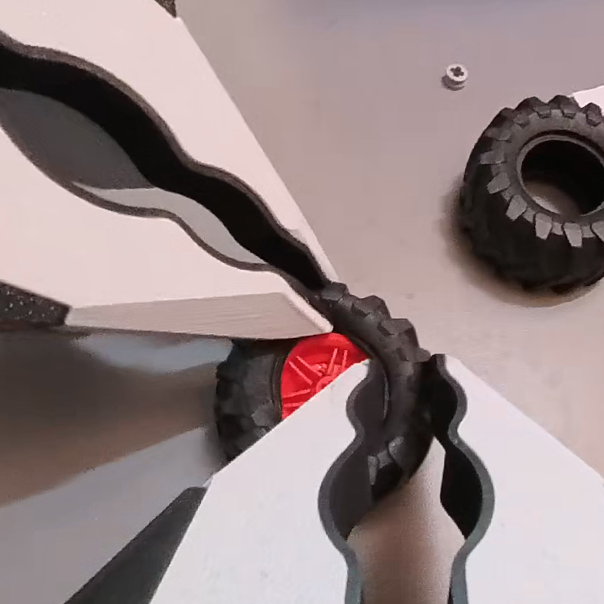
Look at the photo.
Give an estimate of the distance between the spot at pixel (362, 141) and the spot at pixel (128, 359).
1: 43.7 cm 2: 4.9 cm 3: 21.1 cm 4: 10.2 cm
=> 4: 10.2 cm
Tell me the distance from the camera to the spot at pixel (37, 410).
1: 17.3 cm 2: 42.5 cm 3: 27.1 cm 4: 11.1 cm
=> 1: 17.3 cm
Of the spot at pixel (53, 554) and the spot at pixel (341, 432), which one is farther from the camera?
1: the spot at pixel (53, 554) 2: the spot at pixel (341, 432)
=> 1: the spot at pixel (53, 554)
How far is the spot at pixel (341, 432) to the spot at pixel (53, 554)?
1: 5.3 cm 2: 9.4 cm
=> 2: 9.4 cm
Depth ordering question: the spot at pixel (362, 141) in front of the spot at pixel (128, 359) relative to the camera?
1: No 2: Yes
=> 1: No
